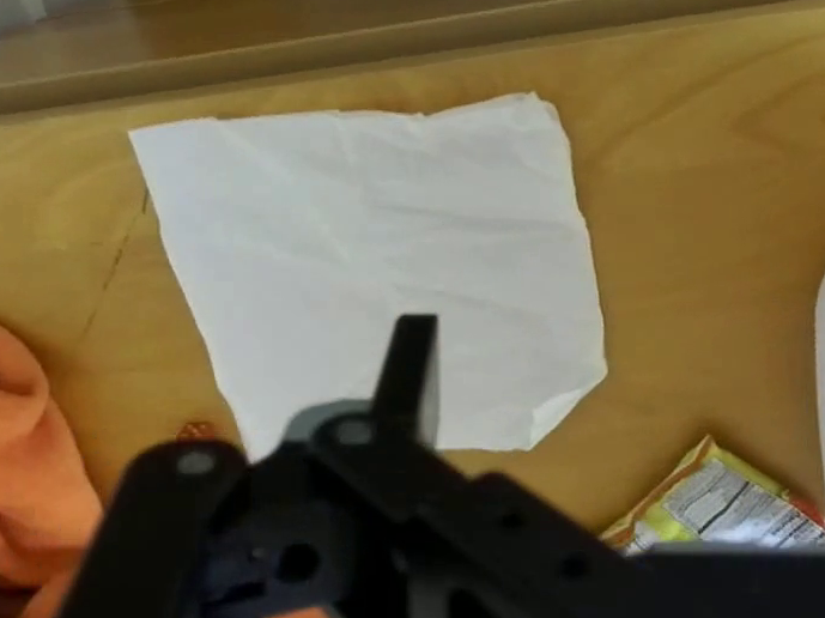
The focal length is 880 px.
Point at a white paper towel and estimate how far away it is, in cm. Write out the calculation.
Location: (350, 218)
Edge pixels: (186, 297), (592, 265)
Size in pixels = √((592 − 186)² + (297 − 265)²) = 407 px
Physical size ≈ 20.8 cm
Distance = focal length × physical size ÷ size in pixels = 880 × 20.8 ÷ 407 = 45.0 cm
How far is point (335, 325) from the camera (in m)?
0.450
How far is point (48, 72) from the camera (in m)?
0.470
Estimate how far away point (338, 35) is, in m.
0.438
